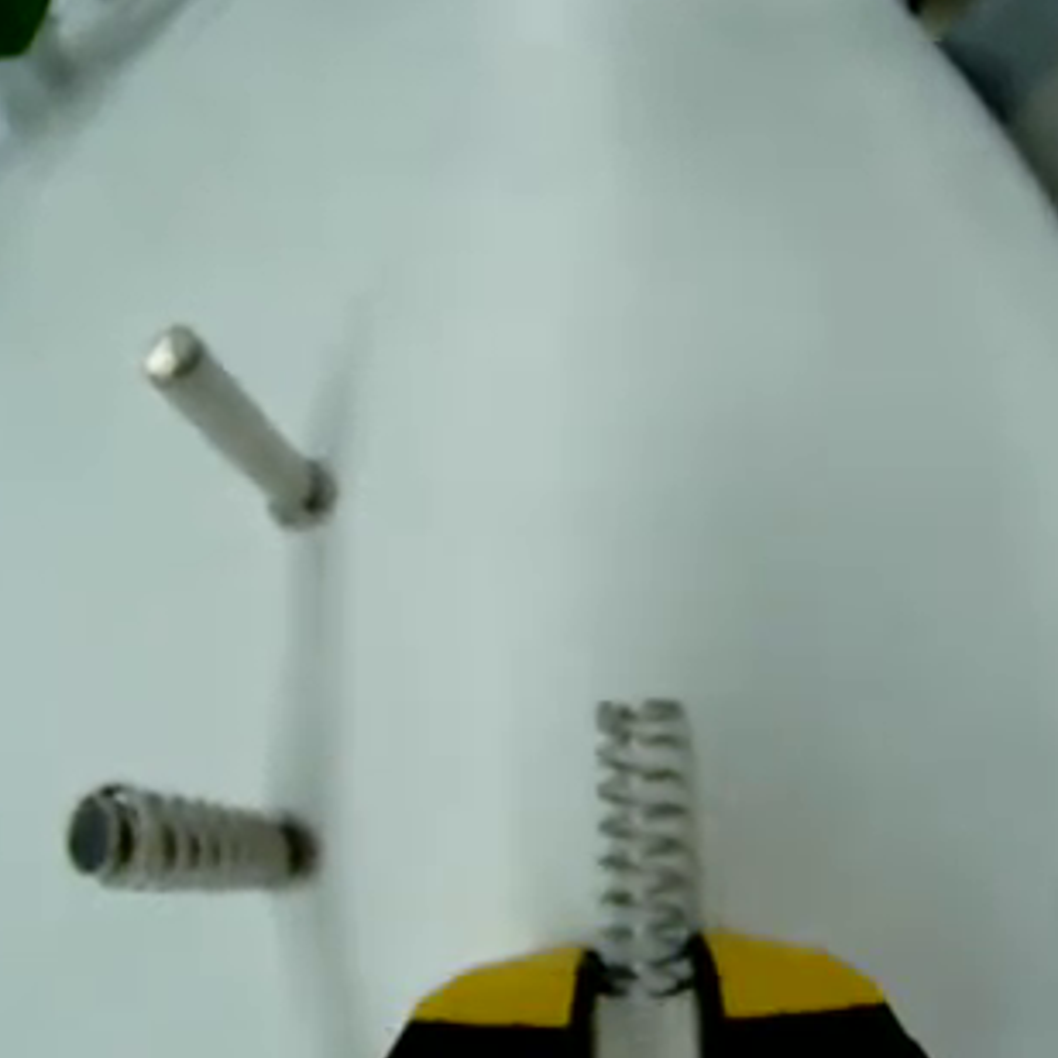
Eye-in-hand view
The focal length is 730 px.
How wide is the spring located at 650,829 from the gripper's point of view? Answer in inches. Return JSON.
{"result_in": 0.6}

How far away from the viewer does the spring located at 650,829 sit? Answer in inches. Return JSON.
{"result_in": 4.8}

